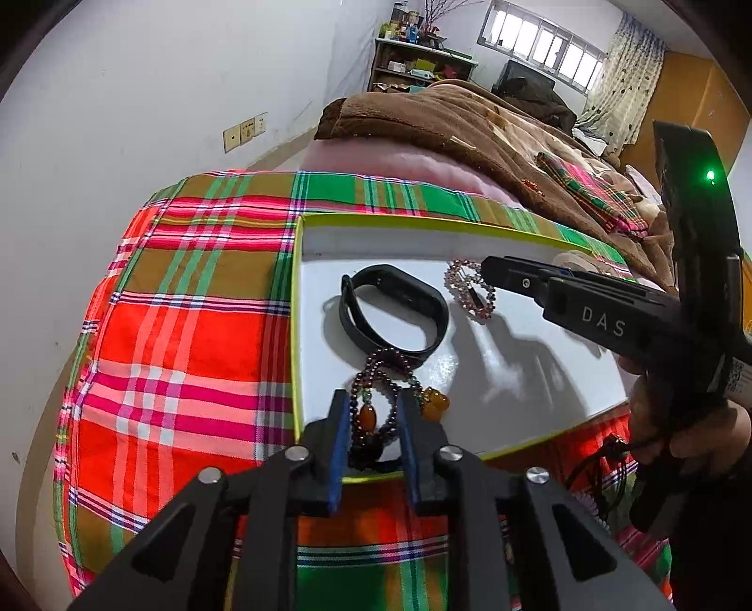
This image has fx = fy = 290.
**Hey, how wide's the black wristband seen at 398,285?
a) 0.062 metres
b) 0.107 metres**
a) 0.062 metres

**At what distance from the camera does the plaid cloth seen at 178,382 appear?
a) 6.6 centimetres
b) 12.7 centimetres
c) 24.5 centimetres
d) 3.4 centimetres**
b) 12.7 centimetres

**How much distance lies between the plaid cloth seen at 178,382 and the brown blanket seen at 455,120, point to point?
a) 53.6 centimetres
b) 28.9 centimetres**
a) 53.6 centimetres

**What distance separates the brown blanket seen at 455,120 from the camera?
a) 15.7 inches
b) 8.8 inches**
a) 15.7 inches

